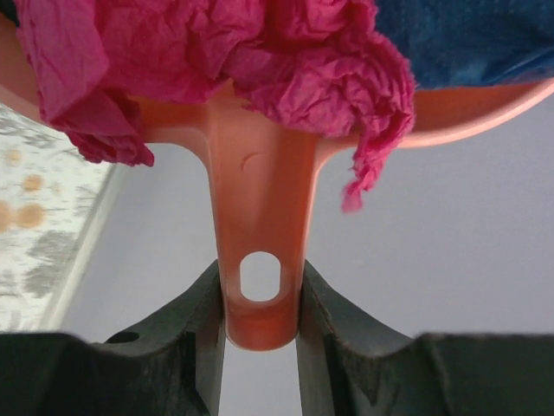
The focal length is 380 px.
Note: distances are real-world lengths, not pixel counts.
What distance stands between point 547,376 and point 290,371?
0.428 metres

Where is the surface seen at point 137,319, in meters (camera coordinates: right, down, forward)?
(-0.193, 0.153, 0.505)

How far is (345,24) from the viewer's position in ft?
0.231

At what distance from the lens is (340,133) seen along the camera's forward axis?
3.15 inches

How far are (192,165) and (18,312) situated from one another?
0.283 metres

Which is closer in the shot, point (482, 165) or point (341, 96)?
point (341, 96)

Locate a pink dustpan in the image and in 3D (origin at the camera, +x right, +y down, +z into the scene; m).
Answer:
(254, 173), at (-0.005, -0.008, 0.090)

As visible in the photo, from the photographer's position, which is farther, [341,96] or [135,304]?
[135,304]

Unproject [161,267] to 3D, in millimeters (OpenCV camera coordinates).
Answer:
(-159, 81, 507)

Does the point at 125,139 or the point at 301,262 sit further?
the point at 301,262

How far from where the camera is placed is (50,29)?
65 mm

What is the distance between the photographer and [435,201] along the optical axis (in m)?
0.400

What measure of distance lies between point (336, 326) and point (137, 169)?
0.530 metres

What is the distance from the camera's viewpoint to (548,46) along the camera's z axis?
75mm

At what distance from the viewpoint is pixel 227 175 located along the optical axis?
0.089 meters

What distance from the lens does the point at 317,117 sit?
76 mm

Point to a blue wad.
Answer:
(488,26)

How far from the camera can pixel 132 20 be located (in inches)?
2.56

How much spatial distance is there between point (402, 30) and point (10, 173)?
43.4 centimetres
